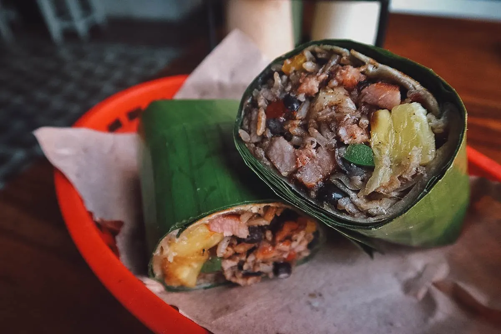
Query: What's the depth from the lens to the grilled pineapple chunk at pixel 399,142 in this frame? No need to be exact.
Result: 0.17 metres
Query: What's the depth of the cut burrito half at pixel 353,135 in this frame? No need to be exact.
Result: 0.17 metres
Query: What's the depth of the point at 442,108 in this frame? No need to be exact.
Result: 0.17 metres
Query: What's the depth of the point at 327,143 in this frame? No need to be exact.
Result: 0.18 metres
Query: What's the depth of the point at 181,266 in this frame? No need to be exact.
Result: 0.20 metres
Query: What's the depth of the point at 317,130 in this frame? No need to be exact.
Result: 0.18 metres
